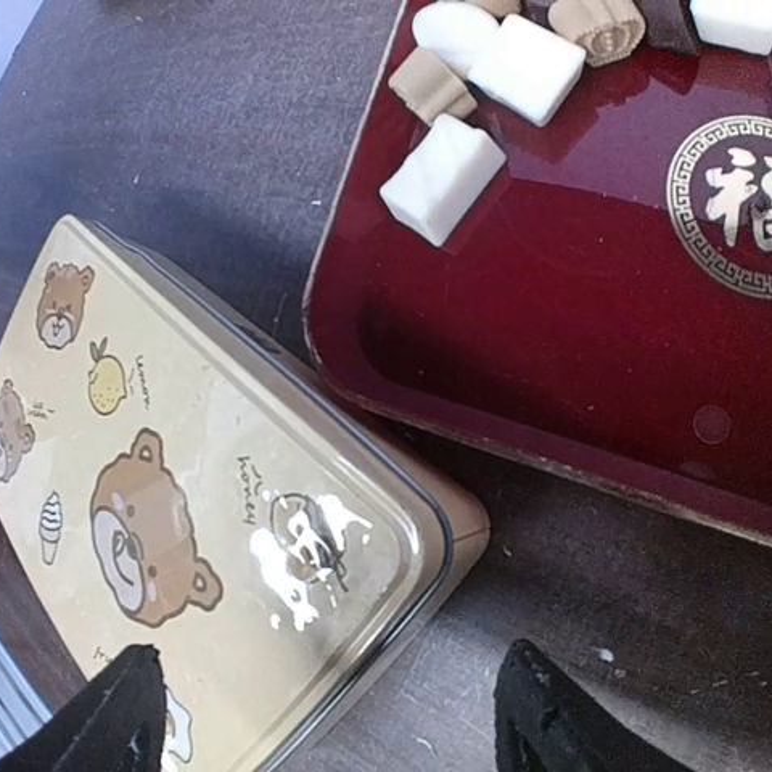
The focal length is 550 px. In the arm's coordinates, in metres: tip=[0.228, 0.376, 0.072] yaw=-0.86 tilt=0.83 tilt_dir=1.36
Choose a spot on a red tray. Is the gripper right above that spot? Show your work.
Red tray: at (587, 336)
Where the gripper would land: (362, 658)
Error right in the picture ≈ 0.044 m
Error up in the picture ≈ 0.072 m
Picture right, in the arm's axes = (cos(yaw), sin(yaw)) = (cos(-0.86), sin(-0.86)) = (0.652, -0.758)
Picture up, in the arm's axes = (-sin(yaw), cos(yaw)) = (0.758, 0.652)
Move = error right * picture right + error up * picture up = 0.044 * (0.652, -0.758) + 0.072 * (0.758, 0.652) = (0.083, 0.014) m
Goal = tip + move = (0.228, 0.376) + (0.083, 0.014) = (0.311, 0.390) m
Length of the move = sqrt(0.083^2 + 0.014^2) = 0.084 m
Lined up (within 0.02 m)? 0.084 >= 0.02, so no
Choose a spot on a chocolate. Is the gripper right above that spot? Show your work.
Chocolate: at (669, 20)
Where the gripper would land: (362, 658)
Error right in the picture ≈ 0.092 m
Error up in the picture ≈ 0.153 m
Picture right, in the arm's axes = (cos(yaw), sin(yaw)) = (cos(-0.86), sin(-0.86)) = (0.652, -0.758)
Picture up, in the arm's axes = (-sin(yaw), cos(yaw)) = (0.758, 0.652)
Move = error right * picture right + error up * picture up = 0.092 * (0.652, -0.758) + 0.153 * (0.758, 0.652) = (0.176, 0.030) m
Goal = tip + move = (0.228, 0.376) + (0.176, 0.030) = (0.404, 0.406) m
Length of the move = sqrt(0.176^2 + 0.030^2) = 0.179 m
Lined up (within 0.02 m)? 0.179 >= 0.02, so no
